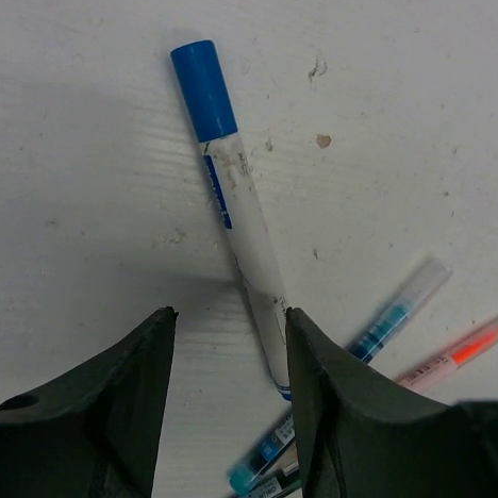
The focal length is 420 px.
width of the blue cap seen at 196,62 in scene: 1.5 cm
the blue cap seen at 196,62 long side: 3.1 cm
